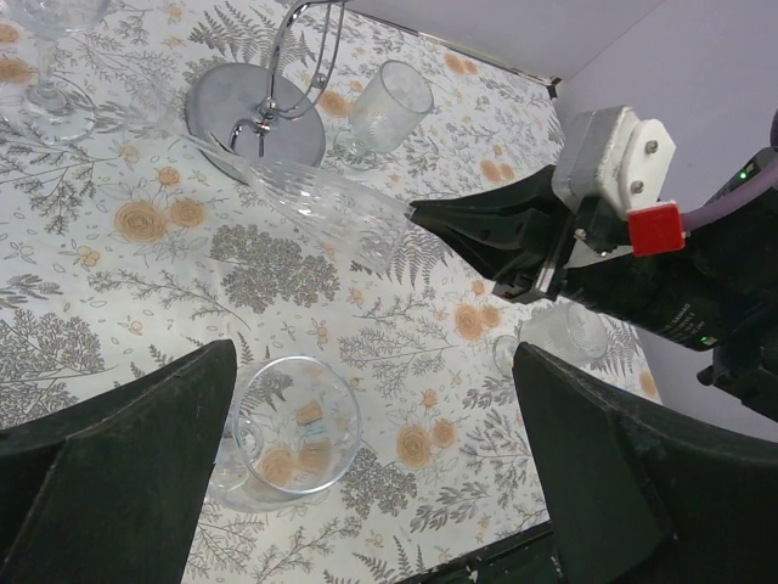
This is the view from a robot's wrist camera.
Only counting the approach direction, the floral cloth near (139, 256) is forward of the fingertip plane by 196 millimetres.
I need to move sideways to line up with the floral cloth, and the move is 200 millimetres to the left.
